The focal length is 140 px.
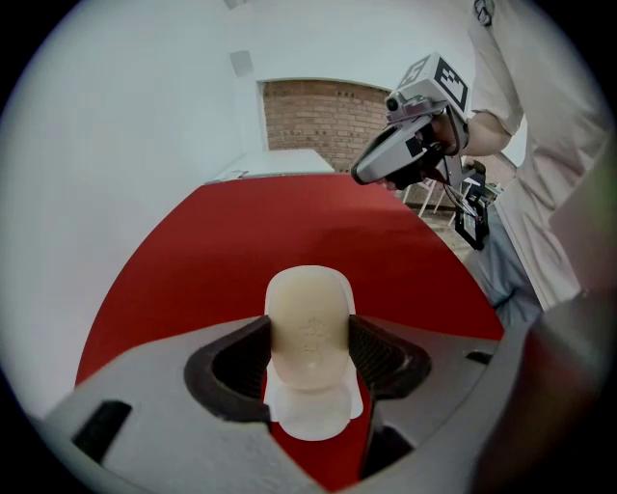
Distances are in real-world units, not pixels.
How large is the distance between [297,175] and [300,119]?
3.688ft

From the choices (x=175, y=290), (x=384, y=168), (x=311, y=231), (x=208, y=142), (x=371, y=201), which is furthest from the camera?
(x=208, y=142)

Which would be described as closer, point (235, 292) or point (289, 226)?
point (235, 292)

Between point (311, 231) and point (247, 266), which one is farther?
point (311, 231)

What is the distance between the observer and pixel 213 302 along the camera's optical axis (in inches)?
7.29

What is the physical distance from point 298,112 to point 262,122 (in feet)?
1.20

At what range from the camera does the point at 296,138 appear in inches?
51.63

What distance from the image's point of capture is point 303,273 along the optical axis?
0.09 metres

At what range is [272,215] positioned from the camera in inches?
13.95

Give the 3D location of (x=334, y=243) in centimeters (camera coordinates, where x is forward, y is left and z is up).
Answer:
(28.0, -4.9, 0.7)

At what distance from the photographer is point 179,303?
0.18 metres

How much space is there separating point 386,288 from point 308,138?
1648 mm

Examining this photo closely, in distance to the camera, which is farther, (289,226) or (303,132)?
(303,132)

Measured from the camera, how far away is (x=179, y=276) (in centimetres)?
21.2

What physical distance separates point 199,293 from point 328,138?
1.72 m

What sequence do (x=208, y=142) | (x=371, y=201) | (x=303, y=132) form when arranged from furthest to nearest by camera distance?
1. (x=303, y=132)
2. (x=208, y=142)
3. (x=371, y=201)

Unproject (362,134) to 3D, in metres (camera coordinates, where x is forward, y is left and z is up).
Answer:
(1.324, -0.601, 1.251)

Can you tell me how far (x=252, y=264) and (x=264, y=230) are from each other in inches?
3.89

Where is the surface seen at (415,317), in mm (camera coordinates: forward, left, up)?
(168, -151, -101)

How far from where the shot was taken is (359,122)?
122.7 centimetres

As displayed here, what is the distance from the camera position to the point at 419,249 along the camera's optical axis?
0.873 feet

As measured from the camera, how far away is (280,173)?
0.64 meters

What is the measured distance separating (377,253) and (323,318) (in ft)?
0.71
